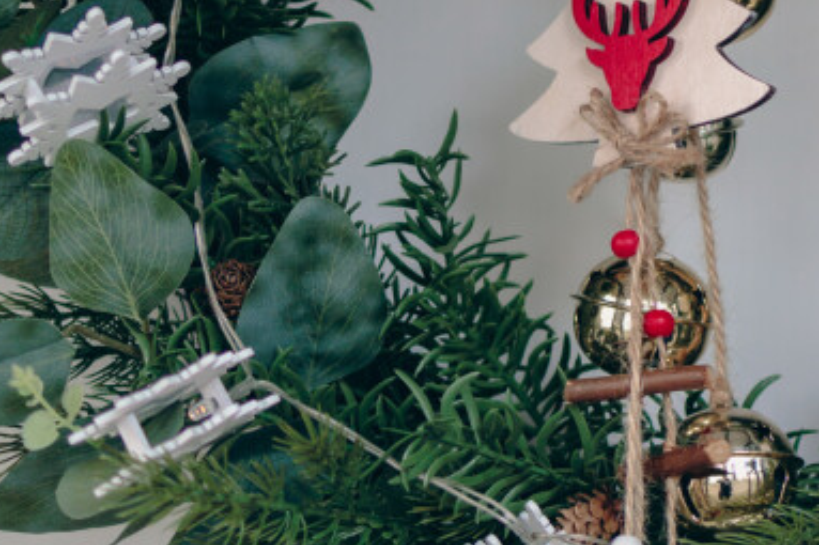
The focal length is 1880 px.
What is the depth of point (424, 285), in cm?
56.3
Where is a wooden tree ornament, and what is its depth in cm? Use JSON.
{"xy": [640, 22], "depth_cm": 52.8}
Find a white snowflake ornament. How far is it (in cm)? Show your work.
Position in the image: (193, 409)
Edge pixels: (71, 443), (272, 390)
Size in pixels = √((272 − 71)² + (443 − 390)²) = 208 px
True size ≈ 5.6 cm
Distance from the camera = focal length × true size ÷ size in pixels = 1880 × 5.6 ÷ 208 = 50.6 cm
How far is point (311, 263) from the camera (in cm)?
52.2
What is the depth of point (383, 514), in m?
0.538
